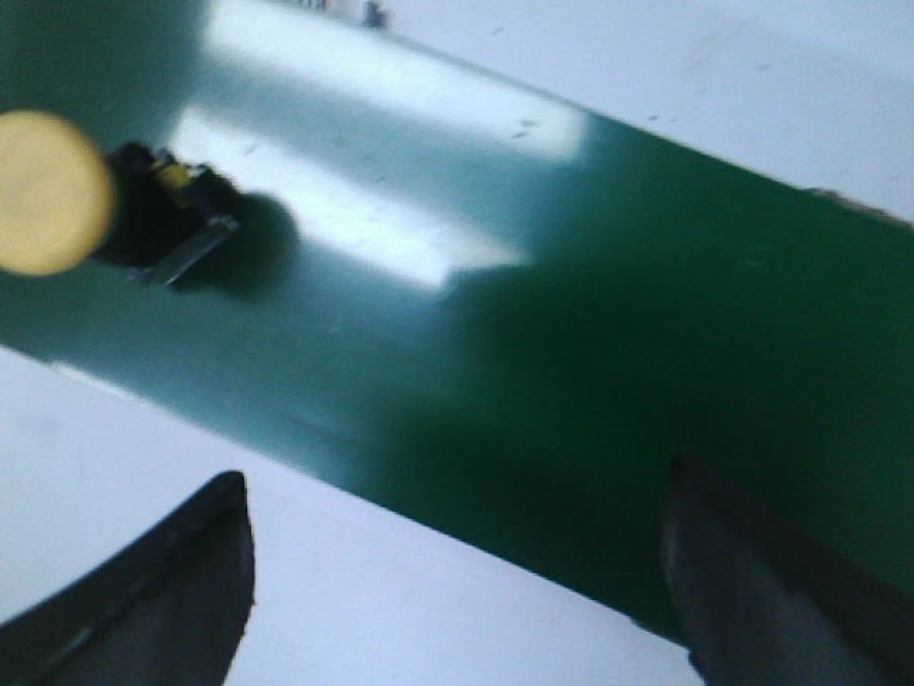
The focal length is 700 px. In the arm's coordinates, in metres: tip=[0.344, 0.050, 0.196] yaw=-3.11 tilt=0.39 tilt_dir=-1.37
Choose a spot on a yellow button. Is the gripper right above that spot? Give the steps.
Yellow button: at (50, 193)
Going straight down, the gripper lands at: (486, 432)
Gap right in the image ≈ -0.093 m
Gap up in the image ≈ 0.066 m
Image right, in the arm's axes = (cos(yaw), sin(yaw)) = (cos(-3.11), sin(-3.11)) = (-1.000, -0.032)
Image up, in the arm's axes = (-sin(yaw), cos(yaw)) = (0.032, -1.000)
Move = gap right * image right + gap up * image up = -0.093 * (-1.000, -0.032) + 0.066 * (0.032, -1.000) = (0.095, -0.063) m
New position = tip + move = (0.344, 0.050) + (0.095, -0.063) = (0.439, -0.013) m
Distance to move = sqrt(0.095^2 + (-0.063)^2) = 0.114 m
Lined up (within 0.02 m)? 0.114 >= 0.02, so no
